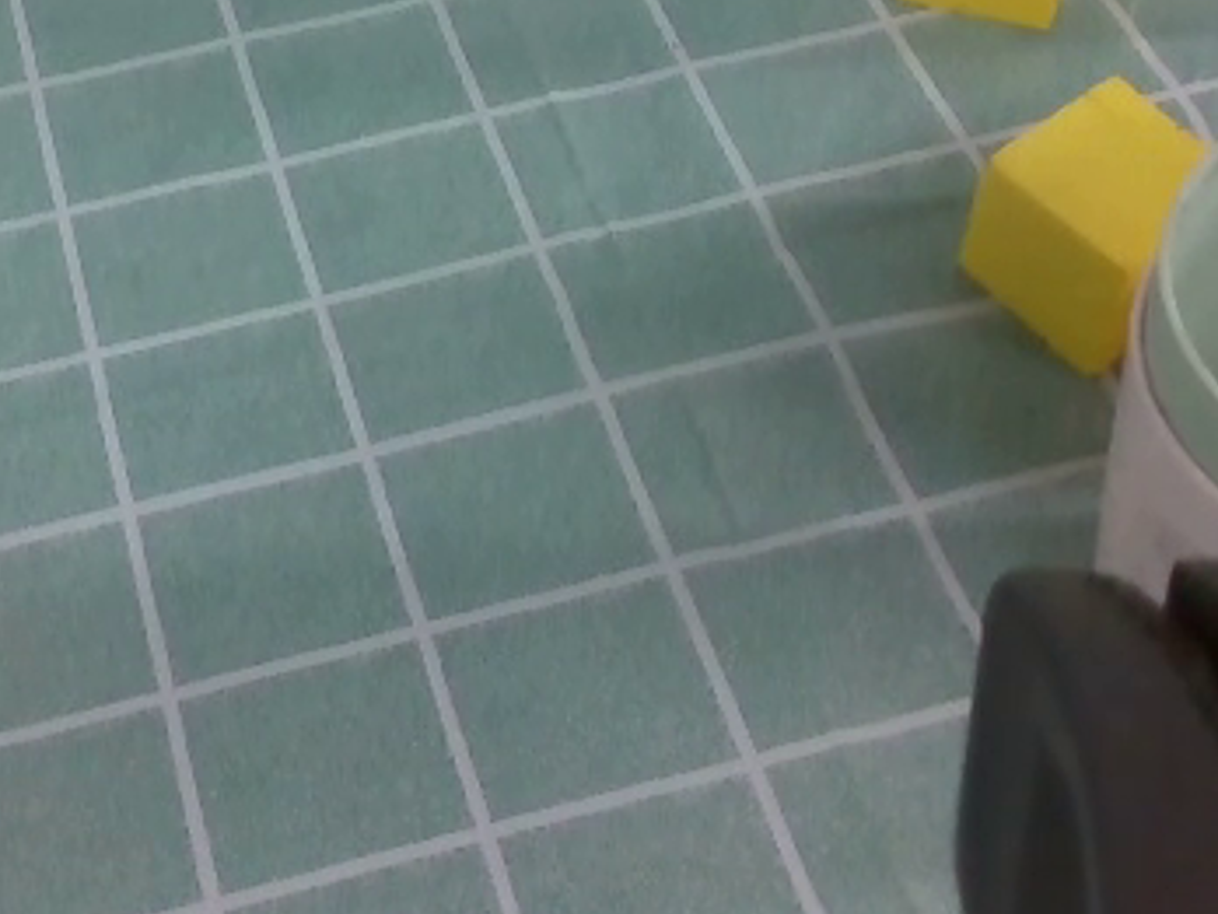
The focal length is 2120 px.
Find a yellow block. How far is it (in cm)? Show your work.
Pixel: (1072, 204)
Edges: (1029, 323), (1125, 82)
Span in the image = √((1125 − 1029)² + (323 − 82)²) = 259 px
Actual span ≈ 5.2 cm
Depth = focal length × actual span ÷ span in the image = 2120 × 5.2 ÷ 259 = 42.6 cm
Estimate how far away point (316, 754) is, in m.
0.390
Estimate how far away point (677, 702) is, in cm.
39.1
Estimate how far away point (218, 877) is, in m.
0.376
